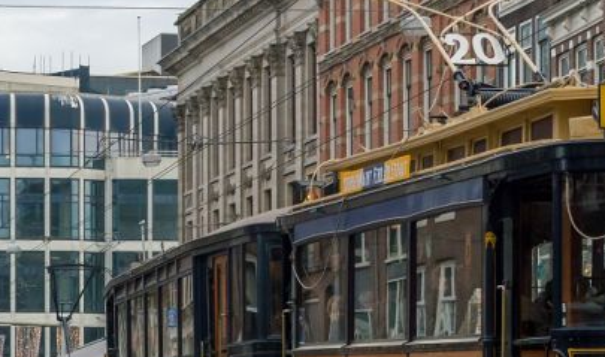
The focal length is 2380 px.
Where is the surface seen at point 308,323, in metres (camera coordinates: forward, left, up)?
(20.03, -0.05, -1.22)

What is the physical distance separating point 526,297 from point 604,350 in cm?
97

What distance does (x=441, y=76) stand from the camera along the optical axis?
56043 mm

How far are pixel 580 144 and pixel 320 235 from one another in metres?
5.15

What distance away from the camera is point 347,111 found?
217 feet

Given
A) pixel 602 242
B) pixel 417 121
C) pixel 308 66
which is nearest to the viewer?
pixel 602 242

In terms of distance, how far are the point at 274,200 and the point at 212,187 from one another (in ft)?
27.7

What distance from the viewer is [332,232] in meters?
19.2

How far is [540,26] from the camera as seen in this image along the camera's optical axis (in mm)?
52306

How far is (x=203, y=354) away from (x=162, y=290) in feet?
7.84

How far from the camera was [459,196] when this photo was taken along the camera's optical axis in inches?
637

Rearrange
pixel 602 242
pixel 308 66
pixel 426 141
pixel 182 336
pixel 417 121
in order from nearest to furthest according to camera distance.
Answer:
1. pixel 602 242
2. pixel 426 141
3. pixel 182 336
4. pixel 417 121
5. pixel 308 66

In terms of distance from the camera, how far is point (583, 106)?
15.4 metres

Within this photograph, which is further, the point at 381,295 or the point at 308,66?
the point at 308,66

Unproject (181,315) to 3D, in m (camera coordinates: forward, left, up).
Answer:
(26.02, 1.32, -1.50)

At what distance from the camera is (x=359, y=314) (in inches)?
729

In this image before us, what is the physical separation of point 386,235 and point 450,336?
1686 mm

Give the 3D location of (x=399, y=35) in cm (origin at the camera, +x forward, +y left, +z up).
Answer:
(6067, -247, 364)

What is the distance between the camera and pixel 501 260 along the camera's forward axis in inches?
614

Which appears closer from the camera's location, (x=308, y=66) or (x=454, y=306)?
(x=454, y=306)

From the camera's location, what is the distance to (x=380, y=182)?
1823 centimetres

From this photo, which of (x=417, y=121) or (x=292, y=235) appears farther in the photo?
(x=417, y=121)

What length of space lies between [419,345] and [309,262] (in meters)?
3.12
